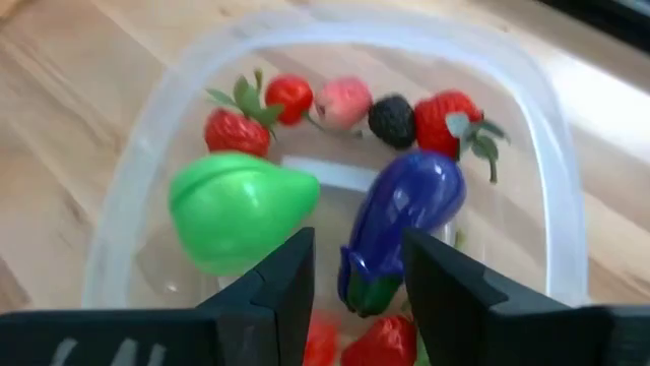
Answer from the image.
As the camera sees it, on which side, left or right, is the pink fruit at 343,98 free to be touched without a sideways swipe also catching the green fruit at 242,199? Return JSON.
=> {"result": "right"}
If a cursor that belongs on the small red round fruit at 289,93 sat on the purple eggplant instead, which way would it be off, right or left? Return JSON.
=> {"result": "right"}
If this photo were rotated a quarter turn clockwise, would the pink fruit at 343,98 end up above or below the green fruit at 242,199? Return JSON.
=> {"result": "below"}
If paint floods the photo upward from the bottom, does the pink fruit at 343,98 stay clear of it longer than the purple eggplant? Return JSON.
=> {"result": "yes"}
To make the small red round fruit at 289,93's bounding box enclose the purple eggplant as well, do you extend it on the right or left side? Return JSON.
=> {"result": "right"}
